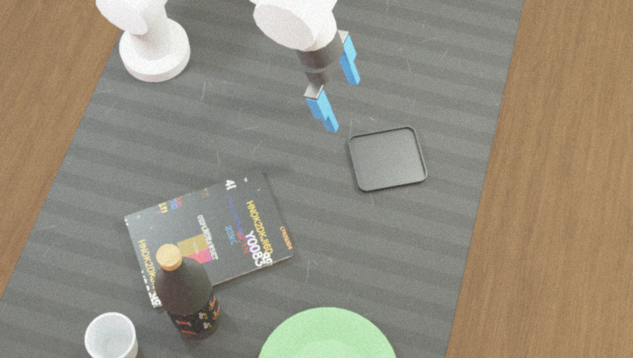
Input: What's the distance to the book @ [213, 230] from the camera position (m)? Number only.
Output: 1.40
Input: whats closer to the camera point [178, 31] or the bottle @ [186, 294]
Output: bottle @ [186, 294]
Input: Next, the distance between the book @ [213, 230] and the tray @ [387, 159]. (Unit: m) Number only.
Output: 0.32
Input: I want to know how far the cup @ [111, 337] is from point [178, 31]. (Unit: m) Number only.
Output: 0.56
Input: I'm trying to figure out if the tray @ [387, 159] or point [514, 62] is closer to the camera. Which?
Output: tray @ [387, 159]
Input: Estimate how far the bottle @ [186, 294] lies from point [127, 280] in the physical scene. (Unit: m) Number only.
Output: 0.26
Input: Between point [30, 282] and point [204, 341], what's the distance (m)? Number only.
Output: 0.30
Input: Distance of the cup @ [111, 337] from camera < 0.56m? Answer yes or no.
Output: no
